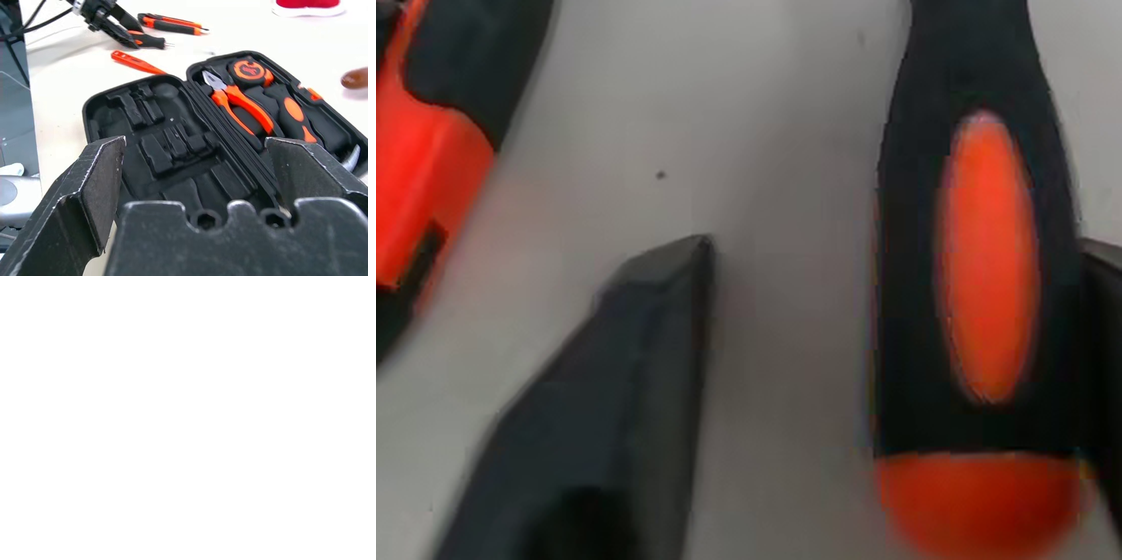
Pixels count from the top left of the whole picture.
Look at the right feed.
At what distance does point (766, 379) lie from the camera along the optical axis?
0.321 ft

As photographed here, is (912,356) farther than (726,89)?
No

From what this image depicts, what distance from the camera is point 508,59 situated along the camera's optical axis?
10.7 centimetres

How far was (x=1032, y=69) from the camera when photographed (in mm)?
88

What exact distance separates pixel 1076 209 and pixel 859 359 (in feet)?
0.101

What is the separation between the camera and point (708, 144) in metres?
0.109

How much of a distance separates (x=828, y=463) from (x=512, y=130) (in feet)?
0.207

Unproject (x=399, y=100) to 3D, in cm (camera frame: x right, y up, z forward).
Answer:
(-4.2, 2.2, 9.8)

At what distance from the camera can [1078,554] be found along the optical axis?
0.087 m

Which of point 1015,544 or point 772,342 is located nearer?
point 1015,544

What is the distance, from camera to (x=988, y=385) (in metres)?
0.077

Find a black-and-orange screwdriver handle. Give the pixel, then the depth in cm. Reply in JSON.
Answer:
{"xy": [972, 263], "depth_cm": 8.3}

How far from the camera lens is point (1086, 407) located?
0.085 metres

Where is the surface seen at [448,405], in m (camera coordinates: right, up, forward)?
(-0.037, -0.015, 0.103)

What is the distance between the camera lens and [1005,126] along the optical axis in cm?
8.4

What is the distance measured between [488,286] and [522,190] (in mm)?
14

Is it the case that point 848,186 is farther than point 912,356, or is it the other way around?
point 848,186

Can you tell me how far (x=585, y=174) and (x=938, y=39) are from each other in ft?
0.165
